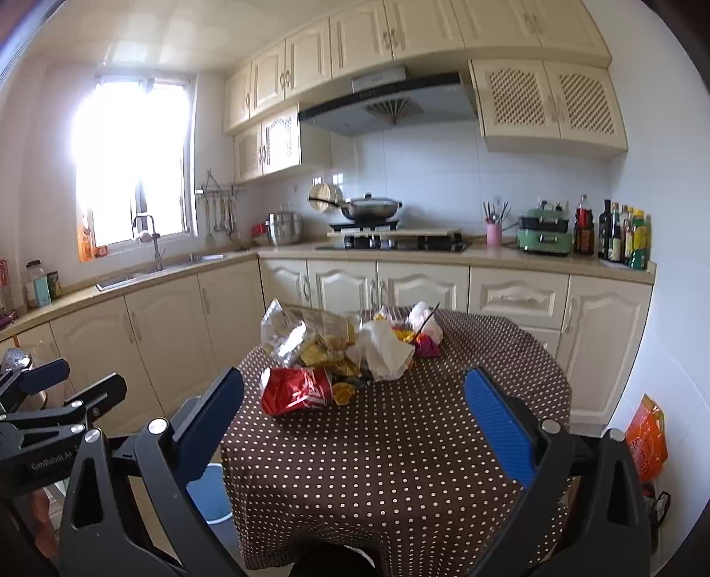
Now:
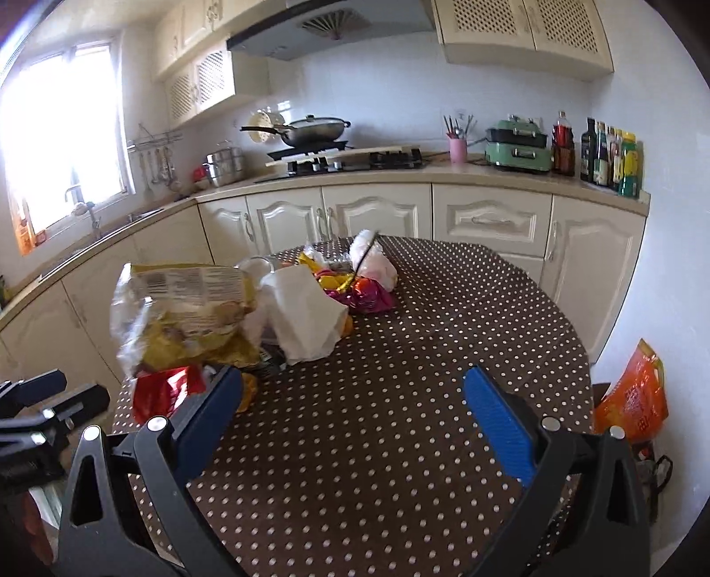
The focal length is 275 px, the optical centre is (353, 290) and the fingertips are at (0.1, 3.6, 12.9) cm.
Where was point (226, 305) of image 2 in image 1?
[337, 339]
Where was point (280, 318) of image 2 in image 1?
[374, 351]
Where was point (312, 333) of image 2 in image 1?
[392, 363]
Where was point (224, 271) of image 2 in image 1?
[335, 317]
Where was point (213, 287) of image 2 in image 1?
[329, 326]
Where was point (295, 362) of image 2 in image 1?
[377, 380]
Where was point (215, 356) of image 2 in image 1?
[334, 368]
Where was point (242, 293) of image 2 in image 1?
[346, 332]
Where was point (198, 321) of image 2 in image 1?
[322, 345]
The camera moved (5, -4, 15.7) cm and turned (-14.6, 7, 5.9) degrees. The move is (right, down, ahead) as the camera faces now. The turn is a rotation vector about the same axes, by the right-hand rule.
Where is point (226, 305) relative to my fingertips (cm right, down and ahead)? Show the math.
Same point in image 1: (337, 339)
Lens distortion: too large to triangulate
Estimated depth ≈ 22.9 cm
Right of the camera ≈ -11.4 cm
Down from the camera ≈ 1.3 cm
Offset = (right, down, depth) − fingertips = (-11.4, 1.3, 22.9) − (0.1, 3.6, 12.9) = (-11.5, -2.3, 10.0) cm
Between the fingers? no
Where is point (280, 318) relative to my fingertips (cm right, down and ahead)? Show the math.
Same point in image 1: (374, 351)
Lens distortion: small
Without the rotation = (374, 351) rotated by (14.6, -7, -5.9) degrees = (343, 279)
Disparity in x = 343 − 280 = 63 px
Pixels from centre = 343 − 353 = -10 px
Depth = (focal length × move right − pixels from centre × move ahead) / disparity = (275 × 5 − (-10) × 15.7) / 63 = (1375 − (-157)) / 63 = 1532 / 63 = 24.3 cm
Right of the camera = (x − centre x) × depth / focal length = (280 − 353) × 24.3 / 275 = -6.5 cm
Down from the camera = (y − centre y) × depth / focal length = (318 − 290) × 24.3 / 275 = 2.5 cm
Offset = (right, down, depth) − fingertips = (-6.5, 2.5, 24.3) − (0.1, 3.6, 12.9) = (-6.6, -1.1, 11.4) cm
Between the fingers? no
